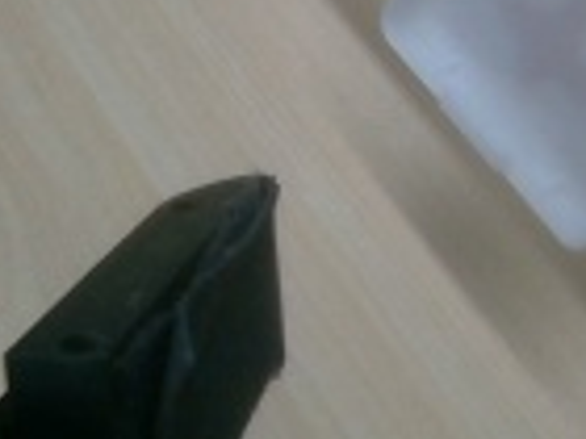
The camera is separated from the spot at pixel (491, 123) by 180 mm.
Relative to the camera, the spot at pixel (261, 424) sits at a depth of 229 mm.
The distance from the camera to the spot at pixel (303, 324) comes out to 234 mm.
The scene depth at the spot at pixel (529, 240) is 226 mm.
In this image, the depth of the spot at pixel (89, 2) is roughly 275 mm.
The distance between the lens and the spot at pixel (387, 81) is 248 mm.
